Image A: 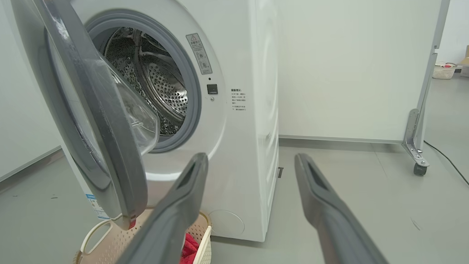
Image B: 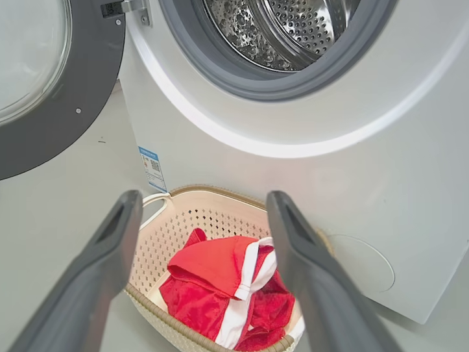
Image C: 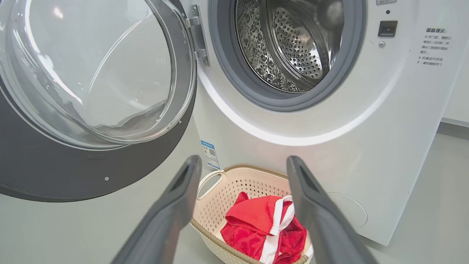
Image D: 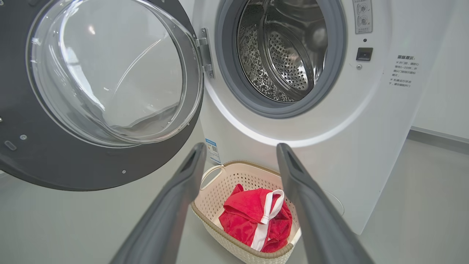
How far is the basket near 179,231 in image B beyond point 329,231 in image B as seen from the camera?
7.6 centimeters
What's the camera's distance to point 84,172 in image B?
92.9 centimeters
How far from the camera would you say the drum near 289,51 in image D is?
42.0 centimeters
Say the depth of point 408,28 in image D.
24.3 centimeters
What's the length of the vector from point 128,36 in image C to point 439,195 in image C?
85.1 centimeters
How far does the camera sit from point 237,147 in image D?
60.3 centimeters
